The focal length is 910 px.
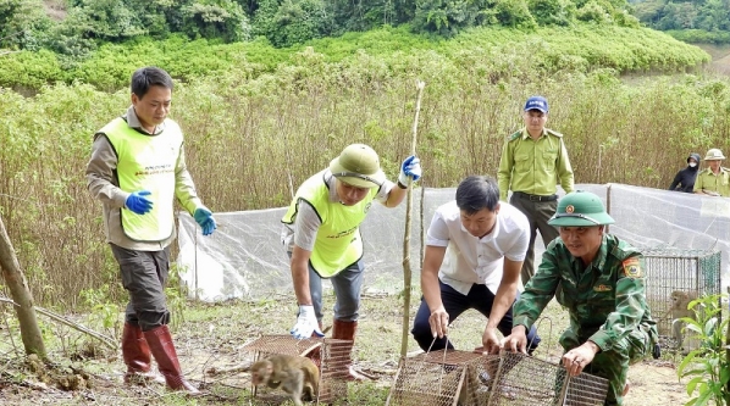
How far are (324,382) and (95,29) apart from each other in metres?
18.4

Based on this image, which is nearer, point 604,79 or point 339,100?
point 339,100

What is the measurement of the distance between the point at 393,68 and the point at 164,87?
26.3ft

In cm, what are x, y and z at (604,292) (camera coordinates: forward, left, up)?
(453, -120, -44)

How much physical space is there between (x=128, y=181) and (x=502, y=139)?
7847 mm

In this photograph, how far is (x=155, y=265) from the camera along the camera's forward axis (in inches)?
208

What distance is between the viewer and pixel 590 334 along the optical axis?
4687 mm

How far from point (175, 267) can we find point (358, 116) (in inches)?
171

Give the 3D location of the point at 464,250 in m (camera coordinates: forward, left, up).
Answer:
(5.33, -0.58, -0.28)

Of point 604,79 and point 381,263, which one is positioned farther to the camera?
point 604,79

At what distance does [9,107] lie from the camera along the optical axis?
28.9 feet

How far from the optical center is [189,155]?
10649mm

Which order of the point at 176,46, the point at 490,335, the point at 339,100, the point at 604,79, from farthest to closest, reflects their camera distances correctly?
1. the point at 176,46
2. the point at 604,79
3. the point at 339,100
4. the point at 490,335

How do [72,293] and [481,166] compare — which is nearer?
[72,293]

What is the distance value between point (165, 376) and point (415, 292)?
4.80 m

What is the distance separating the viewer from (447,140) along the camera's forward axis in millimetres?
12282

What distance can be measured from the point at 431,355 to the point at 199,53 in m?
18.4

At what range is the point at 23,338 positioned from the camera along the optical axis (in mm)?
5066

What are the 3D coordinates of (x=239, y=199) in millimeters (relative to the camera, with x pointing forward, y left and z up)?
(11117, 1532, 45)

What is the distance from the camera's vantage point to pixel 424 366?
4.68m

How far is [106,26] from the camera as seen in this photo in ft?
71.9

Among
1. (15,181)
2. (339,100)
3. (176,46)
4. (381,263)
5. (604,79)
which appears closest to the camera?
(15,181)

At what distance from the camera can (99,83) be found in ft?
65.5
